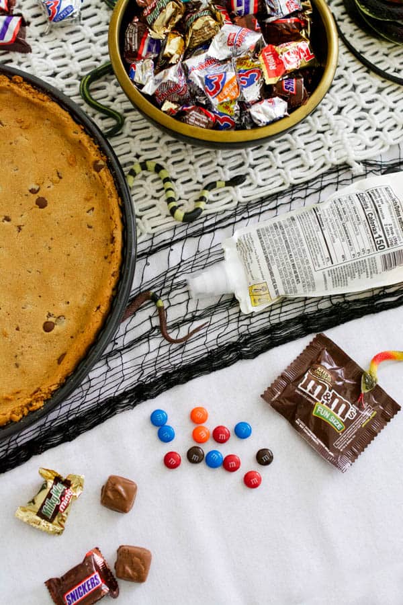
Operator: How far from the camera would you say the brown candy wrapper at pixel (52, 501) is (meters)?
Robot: I'd estimate 0.590 m.
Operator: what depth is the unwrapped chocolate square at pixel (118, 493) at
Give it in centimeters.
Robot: Approximately 59.1 cm.
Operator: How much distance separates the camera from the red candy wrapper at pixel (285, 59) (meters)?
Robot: 0.561 m.
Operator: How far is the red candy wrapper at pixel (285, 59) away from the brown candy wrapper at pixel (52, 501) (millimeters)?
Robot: About 360 mm.
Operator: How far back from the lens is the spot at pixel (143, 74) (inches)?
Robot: Its depth is about 22.0 in.
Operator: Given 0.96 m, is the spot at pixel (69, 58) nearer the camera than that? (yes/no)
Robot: Yes
